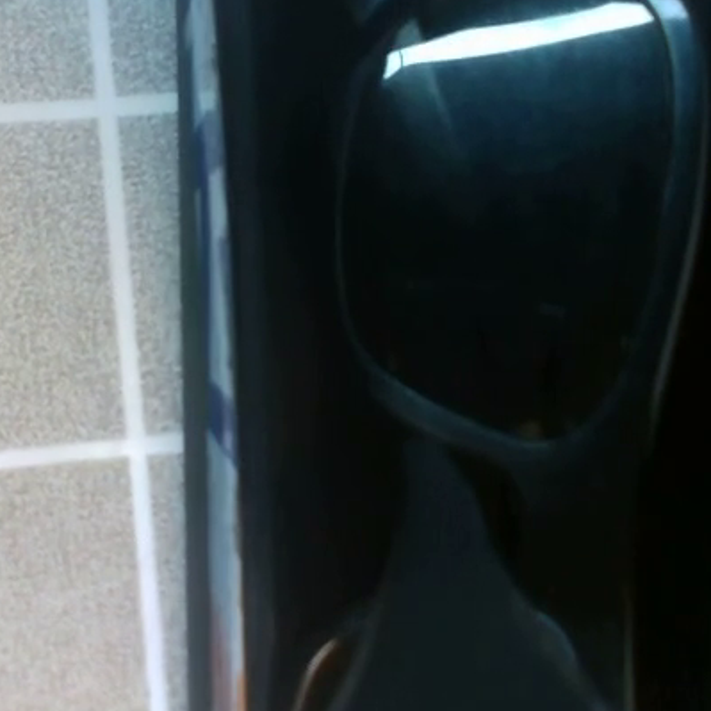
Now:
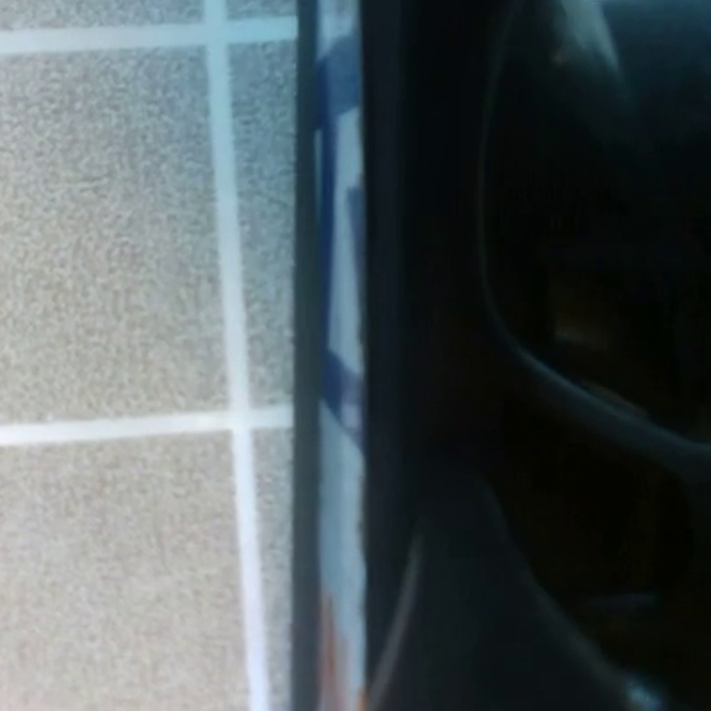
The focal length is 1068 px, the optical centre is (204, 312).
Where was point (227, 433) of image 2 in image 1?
[124, 459]
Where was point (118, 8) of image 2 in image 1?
[19, 87]
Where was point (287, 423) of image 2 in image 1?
[178, 448]
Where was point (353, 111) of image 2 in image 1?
[219, 170]
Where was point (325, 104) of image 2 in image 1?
[202, 166]
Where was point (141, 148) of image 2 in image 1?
[42, 208]
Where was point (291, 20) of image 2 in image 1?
[172, 96]
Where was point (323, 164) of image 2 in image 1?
[202, 219]
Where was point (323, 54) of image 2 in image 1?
[197, 124]
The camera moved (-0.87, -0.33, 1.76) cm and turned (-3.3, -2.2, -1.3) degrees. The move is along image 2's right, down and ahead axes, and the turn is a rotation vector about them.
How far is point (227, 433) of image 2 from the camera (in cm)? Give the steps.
Match in image 1: (124, 459)
Lens distortion: small
Without the rotation = (124, 459) rotated by (3.3, 2.2, 1.3) degrees = (163, 395)
Disparity in x = 163 − 227 = -64 px
Pixels from centre = 163 − 204 = -41 px
Depth = (focal length × move right − pixels from centre × move ahead) / disparity = (1068 × (-0.87) − (-41) × 1.76) / (-64) = (-929.16 − (-72.16)) / (-64) = -857 / (-64) = 13.4 cm
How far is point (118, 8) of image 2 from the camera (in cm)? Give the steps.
Match in image 1: (19, 87)
Lens distortion: small
Without the rotation = (19, 87) rotated by (3.3, 2.2, 1.3) degrees = (65, 20)
Disparity in x = 65 − 118 = -53 px
Pixels from centre = 65 − 204 = -139 px
Depth = (focal length × move right − pixels from centre × move ahead) / disparity = (1068 × (-0.87) − (-139) × 1.76) / (-53) = (-929.16 − (-244.64)) / (-53) = -684.52 / (-53) = 12.9 cm
